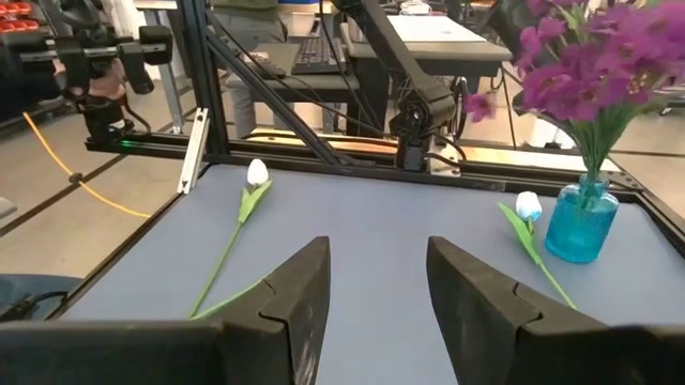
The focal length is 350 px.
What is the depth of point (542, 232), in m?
0.499
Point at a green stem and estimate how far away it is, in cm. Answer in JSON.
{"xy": [239, 226], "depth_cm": 49.1}
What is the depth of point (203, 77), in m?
0.568
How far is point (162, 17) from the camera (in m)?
2.206
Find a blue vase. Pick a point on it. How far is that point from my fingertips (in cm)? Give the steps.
Where the fingertips would meet: at (382, 252), depth ≈ 10.9 cm
Blue vase: at (585, 209), depth ≈ 42.7 cm
Ahead = object depth − fingertip depth = 42.7 − 10.9 = 31.8 cm
Right of the fingertips ≈ 28.6 cm
Down from the fingertips ≈ 0.1 cm
Total distance = √(ahead² + right² + down²) = √(31.8² + 28.6² + 0.1²) = 42.8 cm
